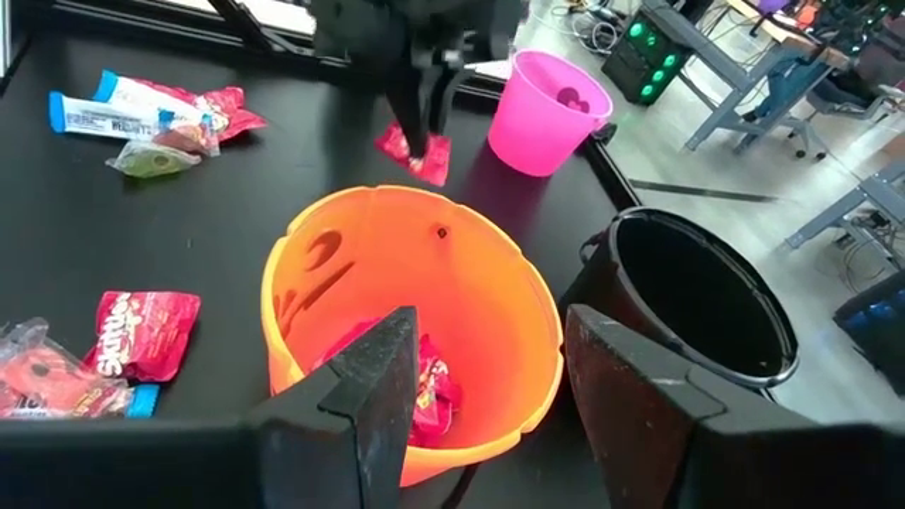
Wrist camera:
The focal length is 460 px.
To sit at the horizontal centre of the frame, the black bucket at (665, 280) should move left.
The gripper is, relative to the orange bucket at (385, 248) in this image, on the right.
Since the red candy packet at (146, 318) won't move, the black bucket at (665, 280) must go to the left in the image to meet it.
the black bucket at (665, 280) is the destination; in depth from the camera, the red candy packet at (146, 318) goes farther
